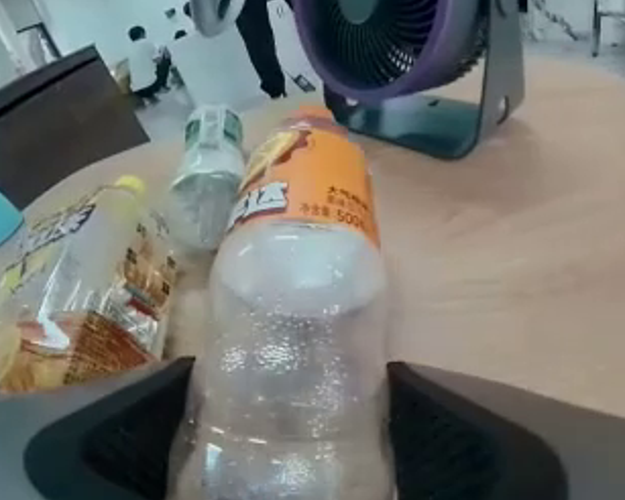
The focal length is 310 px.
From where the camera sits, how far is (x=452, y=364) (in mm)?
119

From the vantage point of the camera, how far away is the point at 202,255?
0.21 m

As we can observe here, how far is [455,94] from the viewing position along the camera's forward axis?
0.27 metres

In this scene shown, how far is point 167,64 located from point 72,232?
426.2 cm

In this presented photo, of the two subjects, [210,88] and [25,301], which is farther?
[210,88]

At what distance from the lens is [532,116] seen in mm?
210

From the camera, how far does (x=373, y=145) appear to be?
243 millimetres

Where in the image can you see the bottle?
(288,377)

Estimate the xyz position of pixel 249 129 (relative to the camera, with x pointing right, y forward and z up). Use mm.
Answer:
(-78, 356, 150)

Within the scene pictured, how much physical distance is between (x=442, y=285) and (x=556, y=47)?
2.21 metres

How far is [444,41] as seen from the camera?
14.0 centimetres

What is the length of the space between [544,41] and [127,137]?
2.56 meters

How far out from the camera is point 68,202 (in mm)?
402

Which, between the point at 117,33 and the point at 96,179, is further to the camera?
the point at 117,33

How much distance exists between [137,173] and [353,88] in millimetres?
318

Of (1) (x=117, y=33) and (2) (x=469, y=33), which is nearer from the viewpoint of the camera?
(2) (x=469, y=33)

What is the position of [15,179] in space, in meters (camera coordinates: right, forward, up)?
(-1.103, 0.833, 0.233)

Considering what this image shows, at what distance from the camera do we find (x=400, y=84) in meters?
0.18
